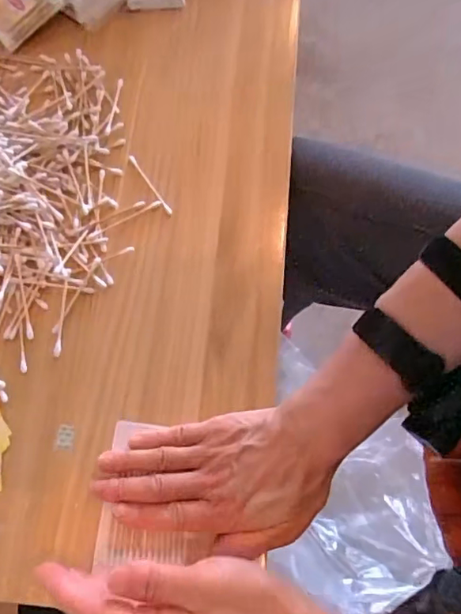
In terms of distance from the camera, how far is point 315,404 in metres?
0.363

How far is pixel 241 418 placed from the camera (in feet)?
1.309

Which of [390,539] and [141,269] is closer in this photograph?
[141,269]

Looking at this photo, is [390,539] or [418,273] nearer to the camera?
[418,273]

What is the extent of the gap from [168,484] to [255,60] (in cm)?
53.5

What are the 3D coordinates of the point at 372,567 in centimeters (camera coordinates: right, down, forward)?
(19.7, 36.8, 73.0)

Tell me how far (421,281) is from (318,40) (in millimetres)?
1120

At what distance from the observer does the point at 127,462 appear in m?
0.390

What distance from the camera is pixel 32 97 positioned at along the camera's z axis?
1.754 ft

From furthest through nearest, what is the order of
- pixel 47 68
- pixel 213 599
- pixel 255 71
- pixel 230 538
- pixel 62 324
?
pixel 255 71, pixel 47 68, pixel 62 324, pixel 230 538, pixel 213 599

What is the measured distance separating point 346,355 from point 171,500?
0.163 meters

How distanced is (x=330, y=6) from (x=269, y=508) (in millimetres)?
1291

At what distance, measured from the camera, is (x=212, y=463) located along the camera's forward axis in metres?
0.383

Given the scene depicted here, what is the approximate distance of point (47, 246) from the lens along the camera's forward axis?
45.6 cm

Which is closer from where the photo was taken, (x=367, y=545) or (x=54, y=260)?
(x=54, y=260)

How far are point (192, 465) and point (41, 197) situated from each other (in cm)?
26.7

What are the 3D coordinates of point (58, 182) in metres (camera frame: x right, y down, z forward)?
(-0.161, -0.114, 0.491)

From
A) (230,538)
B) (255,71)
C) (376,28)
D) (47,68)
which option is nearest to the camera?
(230,538)

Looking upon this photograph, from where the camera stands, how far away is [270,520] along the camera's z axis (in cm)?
35.7

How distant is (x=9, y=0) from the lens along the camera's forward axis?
0.558m

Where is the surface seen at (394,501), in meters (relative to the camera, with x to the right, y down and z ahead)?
(0.256, 0.308, 0.825)

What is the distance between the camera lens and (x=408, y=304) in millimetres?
362

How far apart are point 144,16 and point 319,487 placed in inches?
20.98
